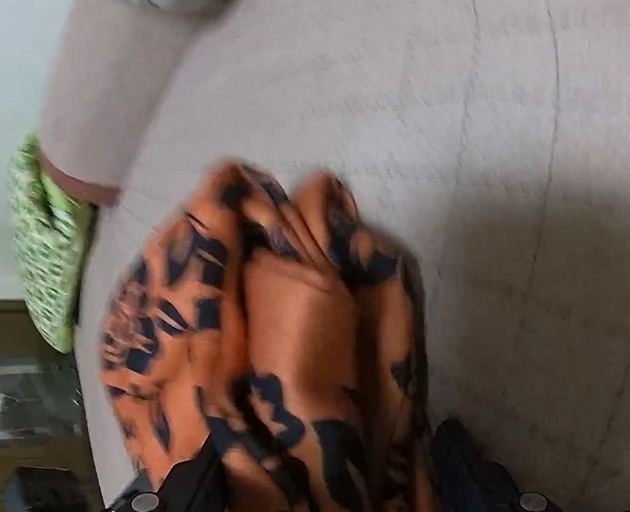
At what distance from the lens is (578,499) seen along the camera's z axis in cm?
7.4

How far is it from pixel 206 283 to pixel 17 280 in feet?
5.21

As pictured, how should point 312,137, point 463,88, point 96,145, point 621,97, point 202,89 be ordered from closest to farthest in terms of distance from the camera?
point 621,97 → point 463,88 → point 312,137 → point 202,89 → point 96,145

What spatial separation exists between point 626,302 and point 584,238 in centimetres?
2.3

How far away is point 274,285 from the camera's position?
0.350 feet

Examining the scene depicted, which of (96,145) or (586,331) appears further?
(96,145)

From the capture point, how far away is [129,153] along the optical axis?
1.968ft

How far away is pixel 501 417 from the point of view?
0.333 feet

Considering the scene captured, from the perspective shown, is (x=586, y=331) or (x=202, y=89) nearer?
(x=586, y=331)

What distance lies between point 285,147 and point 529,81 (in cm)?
14.7

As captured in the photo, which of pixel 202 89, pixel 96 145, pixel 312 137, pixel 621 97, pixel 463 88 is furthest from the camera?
pixel 96 145

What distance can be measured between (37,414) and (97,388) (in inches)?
29.90

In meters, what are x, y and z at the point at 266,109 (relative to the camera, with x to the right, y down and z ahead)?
(-0.034, -0.104, 0.252)

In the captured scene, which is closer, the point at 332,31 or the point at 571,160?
the point at 571,160

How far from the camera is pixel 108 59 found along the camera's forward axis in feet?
1.50

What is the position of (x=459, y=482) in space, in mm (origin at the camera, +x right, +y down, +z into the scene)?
(37, 56, 79)

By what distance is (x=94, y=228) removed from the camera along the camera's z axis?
0.75 meters

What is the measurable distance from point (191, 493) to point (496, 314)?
0.10 m

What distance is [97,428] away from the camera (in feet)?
2.28

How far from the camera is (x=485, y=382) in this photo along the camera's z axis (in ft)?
0.36

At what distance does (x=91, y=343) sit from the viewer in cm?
71.1

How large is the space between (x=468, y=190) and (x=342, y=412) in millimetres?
87

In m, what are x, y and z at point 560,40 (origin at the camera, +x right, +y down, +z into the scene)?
(0.086, -0.085, 0.101)
